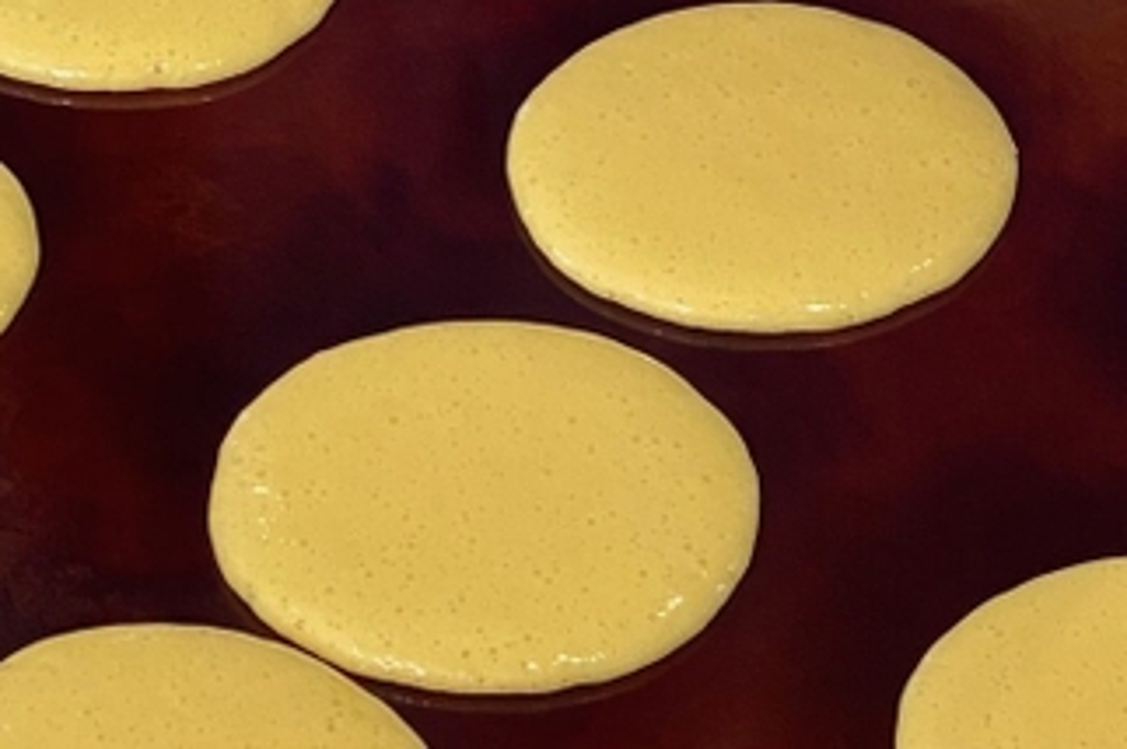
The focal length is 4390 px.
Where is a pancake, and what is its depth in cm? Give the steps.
Position in the image: (484, 505)
Edges: (211, 498), (750, 512)
Size in pixels = √((750 − 211)² + (512 − 498)²) = 539 px
Actual size ≈ 11.8 cm
Distance = focal length × actual size ÷ size in pixels = 4390 × 11.8 ÷ 539 = 96.1 cm
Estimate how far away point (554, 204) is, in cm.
101.9
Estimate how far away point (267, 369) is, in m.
0.99
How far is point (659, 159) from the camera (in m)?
1.03
